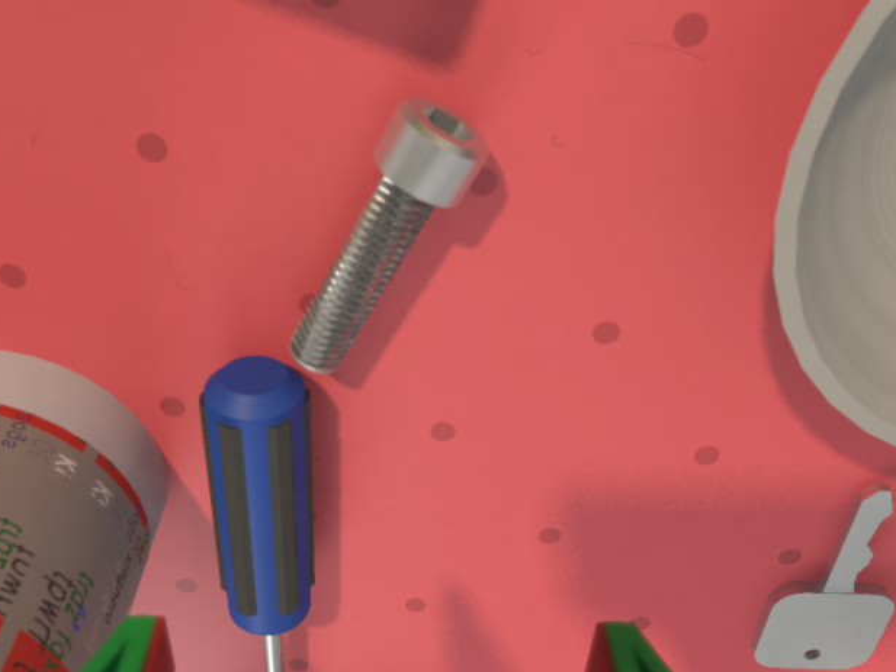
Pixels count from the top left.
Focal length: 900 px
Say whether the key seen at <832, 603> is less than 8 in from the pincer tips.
yes
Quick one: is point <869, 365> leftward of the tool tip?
no
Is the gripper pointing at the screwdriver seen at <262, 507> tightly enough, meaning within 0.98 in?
no
